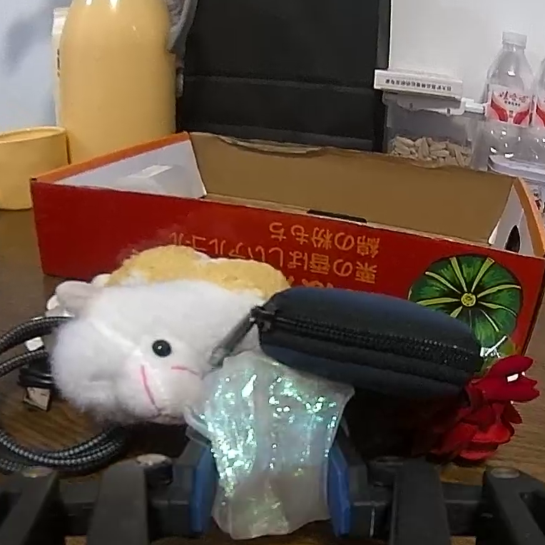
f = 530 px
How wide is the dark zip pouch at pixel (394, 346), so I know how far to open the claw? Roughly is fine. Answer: Approx. 3 centimetres
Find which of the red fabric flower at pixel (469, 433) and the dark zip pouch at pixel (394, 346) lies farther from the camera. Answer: The red fabric flower
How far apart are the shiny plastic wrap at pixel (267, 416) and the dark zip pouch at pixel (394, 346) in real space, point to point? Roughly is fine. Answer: Approx. 4 centimetres
